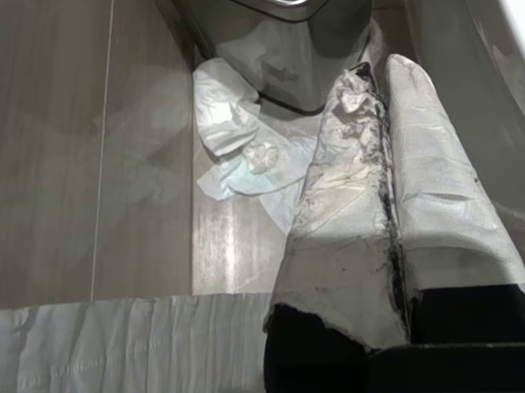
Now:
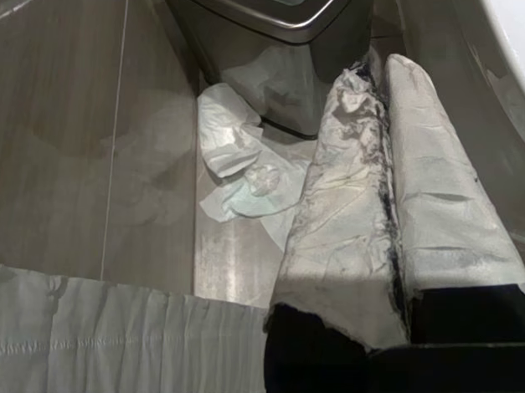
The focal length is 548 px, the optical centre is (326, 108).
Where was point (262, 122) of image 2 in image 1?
[260, 98]
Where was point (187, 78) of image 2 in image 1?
[181, 51]
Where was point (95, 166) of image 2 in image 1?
[83, 153]
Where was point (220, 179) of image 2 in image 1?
[217, 157]
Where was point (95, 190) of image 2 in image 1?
[84, 177]
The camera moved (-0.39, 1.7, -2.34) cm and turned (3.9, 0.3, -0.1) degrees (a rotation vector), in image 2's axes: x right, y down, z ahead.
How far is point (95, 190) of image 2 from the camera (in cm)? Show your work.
In image 1: (84, 177)
Lens distortion: small
Without the rotation = (84, 177) rotated by (-3.9, -0.3, 0.1) degrees = (78, 215)
Disparity in y = 215 − 190 = 25 px
Pixels from centre = 215 − 108 = 107 px
Depth = (focal length × move down − pixels from centre × move ahead) / disparity = (548 × 1.7 − 107 × (-2.34)) / 25 = (931.6 − (-250.38)) / 25 = 1181.98 / 25 = 47.3 cm
